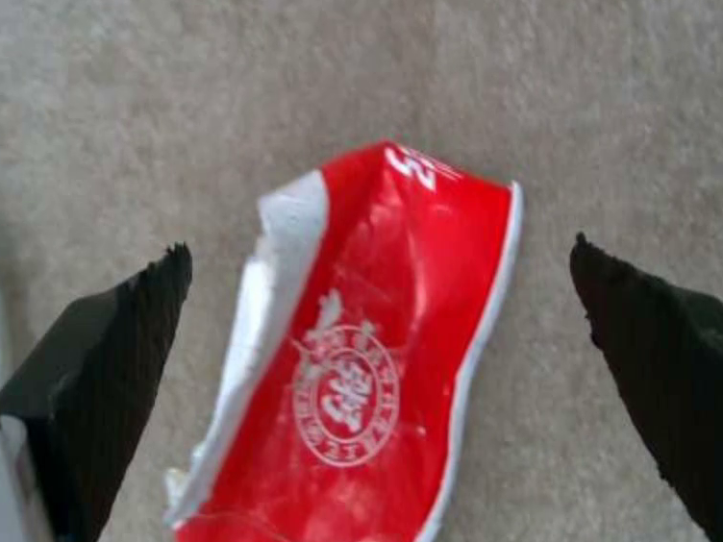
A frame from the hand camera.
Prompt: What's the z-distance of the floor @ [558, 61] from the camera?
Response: 0.200 m

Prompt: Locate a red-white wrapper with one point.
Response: [364, 371]

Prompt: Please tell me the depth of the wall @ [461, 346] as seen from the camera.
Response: no wall in this image

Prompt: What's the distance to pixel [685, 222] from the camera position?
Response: 0.199 m

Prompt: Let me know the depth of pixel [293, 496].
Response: 0.170 m

